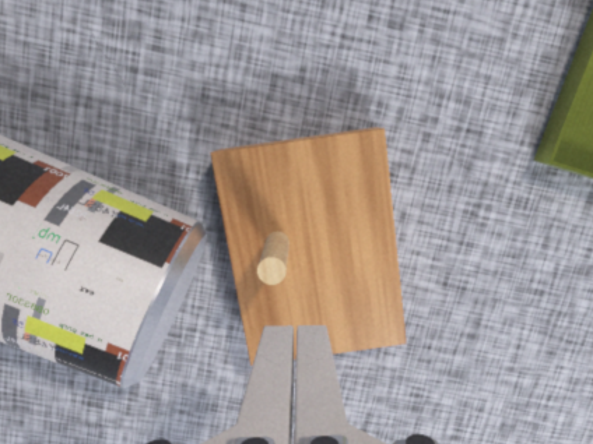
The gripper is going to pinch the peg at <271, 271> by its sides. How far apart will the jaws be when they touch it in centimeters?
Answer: 1
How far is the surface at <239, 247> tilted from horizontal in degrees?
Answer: 0
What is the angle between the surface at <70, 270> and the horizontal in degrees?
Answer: 22
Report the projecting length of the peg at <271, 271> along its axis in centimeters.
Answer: 4
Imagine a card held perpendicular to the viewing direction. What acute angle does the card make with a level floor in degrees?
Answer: 11
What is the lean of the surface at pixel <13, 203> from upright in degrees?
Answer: 46
